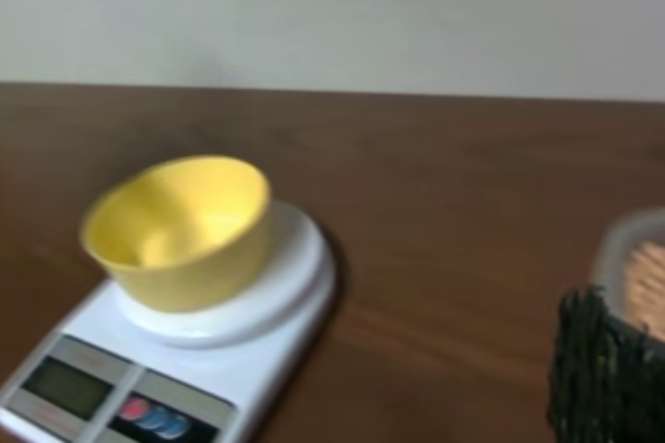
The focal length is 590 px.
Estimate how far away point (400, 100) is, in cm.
59.9
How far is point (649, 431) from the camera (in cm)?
6.8
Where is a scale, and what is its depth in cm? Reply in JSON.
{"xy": [137, 396], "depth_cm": 32.5}
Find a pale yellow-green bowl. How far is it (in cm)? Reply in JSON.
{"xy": [173, 235], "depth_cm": 41.4}
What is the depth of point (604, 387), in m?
0.077
